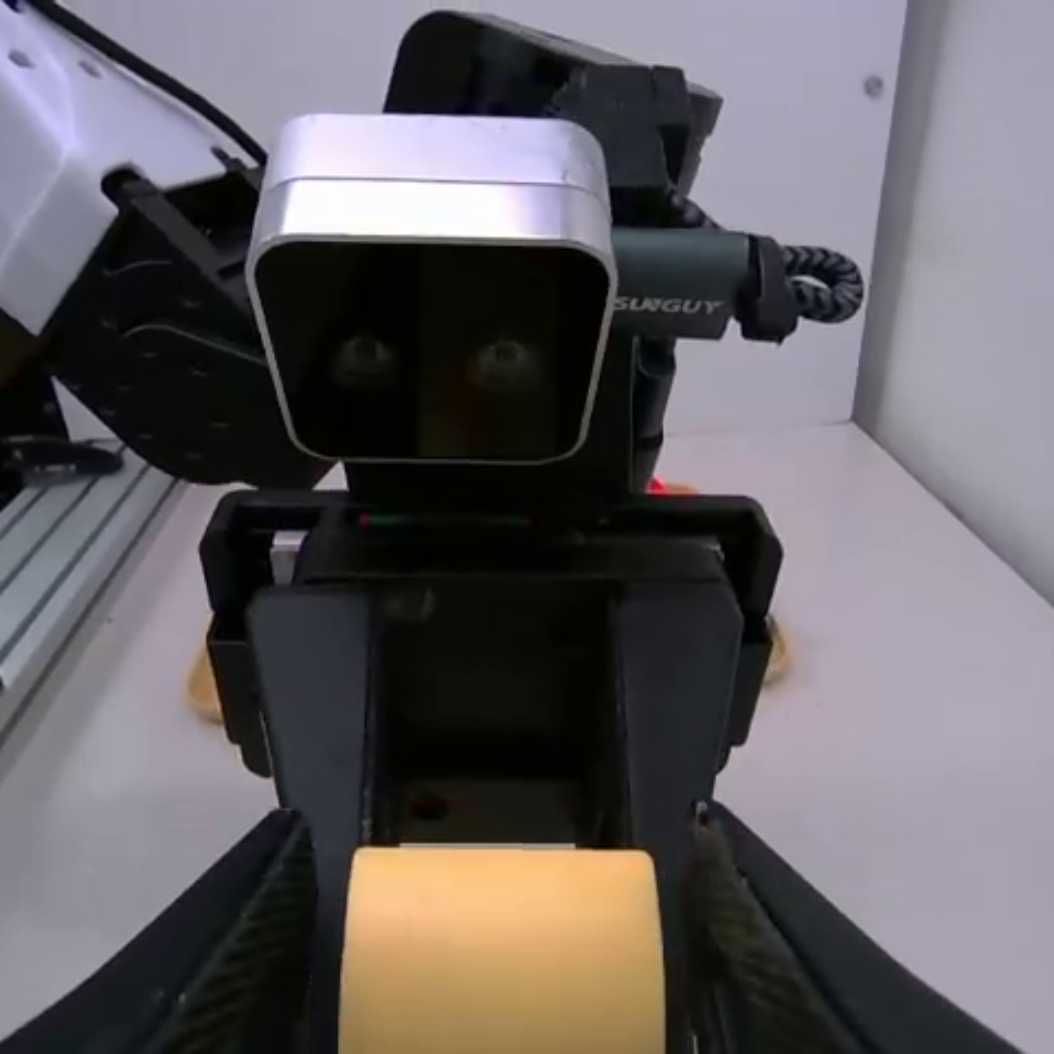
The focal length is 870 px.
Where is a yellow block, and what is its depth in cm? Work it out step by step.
Pixel: (479, 949)
Endpoints: (345, 950), (659, 950)
Size in the image = 659 - 345 = 314 px
Real size ≈ 3.0 cm
Depth = focal length * real size / size in the image = 870 * 3.0 / 314 = 8.3 cm
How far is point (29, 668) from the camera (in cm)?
53.5
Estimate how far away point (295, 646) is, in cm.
12.5
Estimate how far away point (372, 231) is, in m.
0.092
